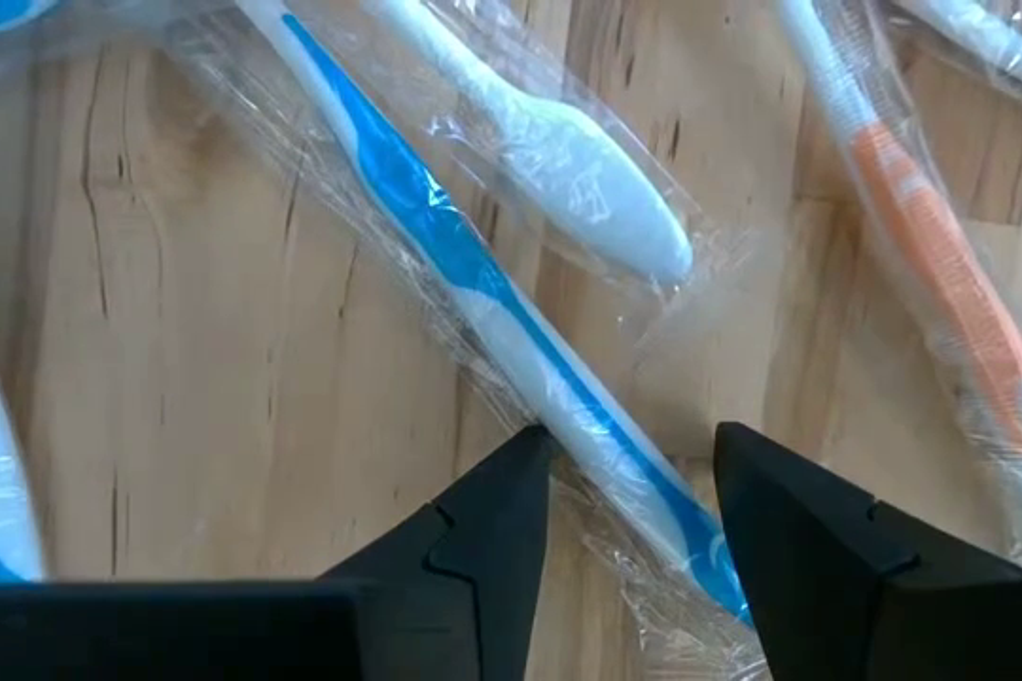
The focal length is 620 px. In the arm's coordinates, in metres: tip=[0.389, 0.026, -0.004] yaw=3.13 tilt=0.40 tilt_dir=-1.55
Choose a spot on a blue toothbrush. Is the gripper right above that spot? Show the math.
Blue toothbrush: at (629, 470)
Spot straight below the gripper: (643, 444)
Gap right in the picture ≈ -0.002 m
Gap up in the picture ≈ -0.004 m
Picture right, in the arm's axes = (cos(yaw), sin(yaw)) = (cos(3.13), sin(3.13)) = (-1.000, 0.012)
Picture up, in the arm's axes = (-sin(yaw), cos(yaw)) = (-0.012, -1.000)
Move = gap right × picture right + gap up × picture up = -0.002 × (-1.000, 0.012) + (-0.004) × (-0.012, -1.000) = (0.002, 0.004) m
Goal = tip + move = (0.389, 0.026) + (0.002, 0.004) = (0.391, 0.030) m
Distance to move = √(0.002² + 0.004²) = 0.004 m
Lined up (within 0.02 m)? 0.004 < 0.02, so yes
